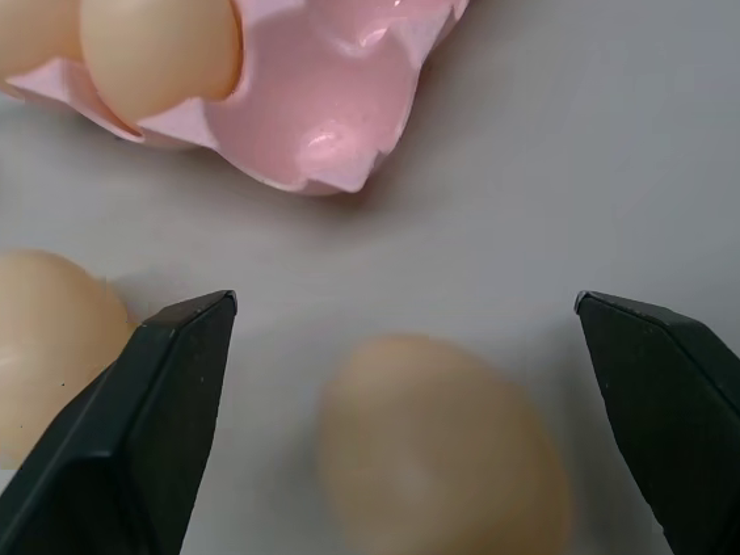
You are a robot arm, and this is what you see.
> which one closer to camera, the surface at [437, 33] or the surface at [222, 329]?
(a) the surface at [222, 329] (b) the surface at [437, 33]
a
> Of the surface at [239, 68] and the surface at [551, 379], which one is farther from the camera?
(a) the surface at [551, 379] (b) the surface at [239, 68]
b
> How distant is the surface at [222, 329] from the surface at [551, 379]?
(a) 3.4 in (b) 2.4 in
b
> Can you measure the surface at [413, 458] to the surface at [437, 33]?
(a) 1.9 in (b) 3.6 in
b
> 4 in: is the surface at [413, 458] farther than that from the camera?
(a) Yes (b) No
b
